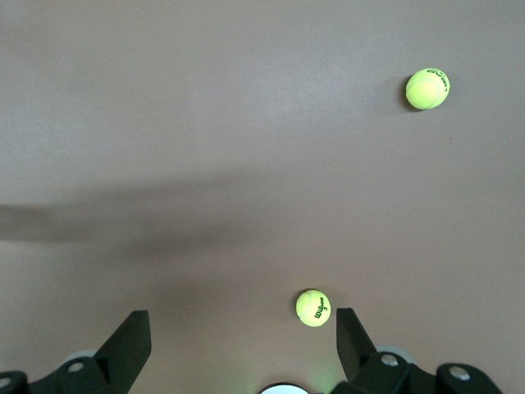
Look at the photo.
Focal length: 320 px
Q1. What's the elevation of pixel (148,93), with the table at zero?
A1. 0 centimeters

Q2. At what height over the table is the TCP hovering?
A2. 45 centimeters

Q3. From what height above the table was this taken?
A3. 60 centimeters

